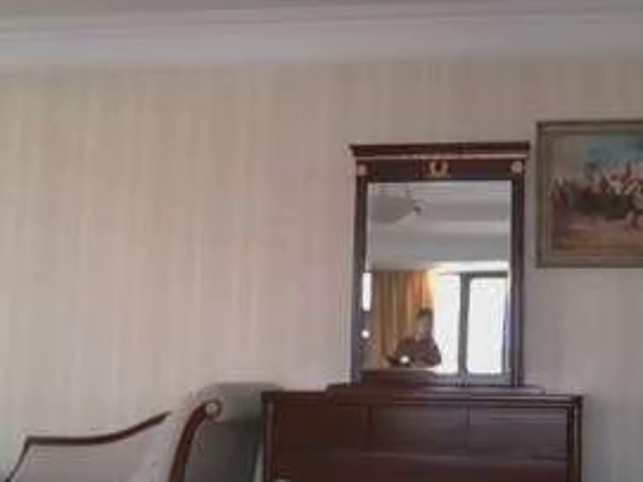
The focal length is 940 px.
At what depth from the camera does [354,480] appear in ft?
10.783

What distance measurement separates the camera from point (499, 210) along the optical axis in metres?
3.703

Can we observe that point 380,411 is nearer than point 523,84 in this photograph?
Yes

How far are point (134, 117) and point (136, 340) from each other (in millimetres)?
959

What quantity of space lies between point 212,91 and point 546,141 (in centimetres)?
144.0

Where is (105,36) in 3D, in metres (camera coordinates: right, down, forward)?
(-0.921, -0.883, 4.278)

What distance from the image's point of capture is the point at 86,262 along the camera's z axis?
4158 millimetres

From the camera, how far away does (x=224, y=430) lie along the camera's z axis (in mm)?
3314

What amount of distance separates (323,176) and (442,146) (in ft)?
1.726

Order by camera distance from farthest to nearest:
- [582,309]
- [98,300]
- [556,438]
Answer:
[98,300] → [582,309] → [556,438]

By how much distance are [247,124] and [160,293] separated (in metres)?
0.800

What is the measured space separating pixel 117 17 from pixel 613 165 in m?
2.209

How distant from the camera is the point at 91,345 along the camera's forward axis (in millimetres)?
4099

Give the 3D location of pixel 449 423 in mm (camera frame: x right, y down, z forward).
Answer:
(449, 641, 3235)

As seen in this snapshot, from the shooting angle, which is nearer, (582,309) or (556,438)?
(556,438)

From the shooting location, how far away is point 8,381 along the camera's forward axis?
4.164m

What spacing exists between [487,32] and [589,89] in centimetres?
48.7

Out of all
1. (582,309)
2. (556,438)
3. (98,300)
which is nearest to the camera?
(556,438)

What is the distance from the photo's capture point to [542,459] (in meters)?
3.134

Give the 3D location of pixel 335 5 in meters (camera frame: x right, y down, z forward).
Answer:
(0.068, -0.968, 3.941)

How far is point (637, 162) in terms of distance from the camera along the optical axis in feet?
11.871

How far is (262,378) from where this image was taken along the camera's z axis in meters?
3.897
